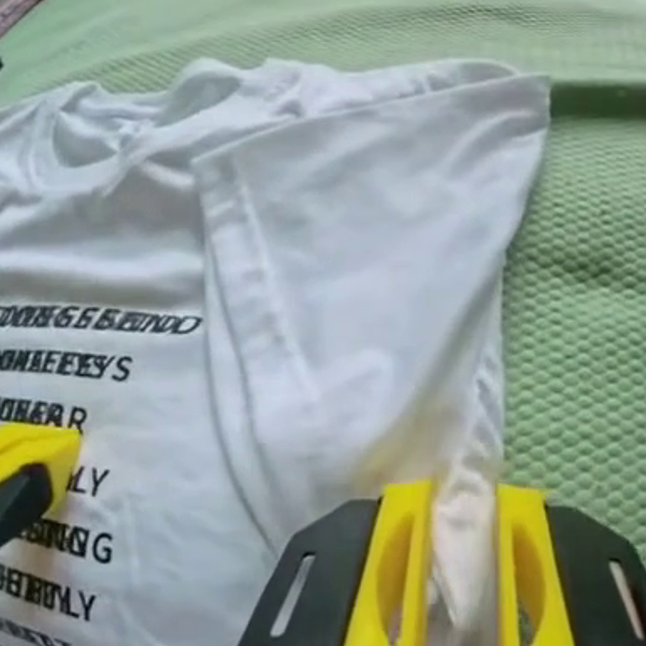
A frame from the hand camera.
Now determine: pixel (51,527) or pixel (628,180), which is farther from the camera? pixel (628,180)
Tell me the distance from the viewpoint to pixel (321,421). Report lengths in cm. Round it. approximately 18 centimeters
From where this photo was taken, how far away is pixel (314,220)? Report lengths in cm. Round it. approximately 24 centimeters
